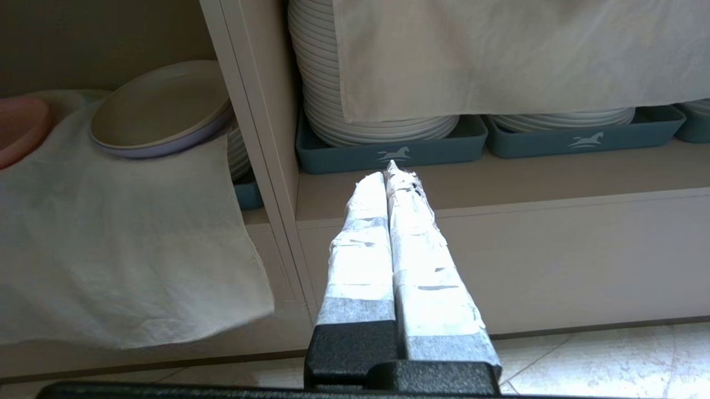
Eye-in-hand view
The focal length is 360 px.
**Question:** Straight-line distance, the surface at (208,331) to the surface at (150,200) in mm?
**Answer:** 205 millimetres

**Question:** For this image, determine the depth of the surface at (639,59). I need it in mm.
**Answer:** 402 millimetres

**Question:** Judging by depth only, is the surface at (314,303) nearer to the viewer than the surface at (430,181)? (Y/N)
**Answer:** N

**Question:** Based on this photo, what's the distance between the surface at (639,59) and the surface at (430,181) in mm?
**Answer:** 272 millimetres

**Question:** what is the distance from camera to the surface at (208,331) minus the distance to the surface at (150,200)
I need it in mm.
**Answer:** 84 millimetres

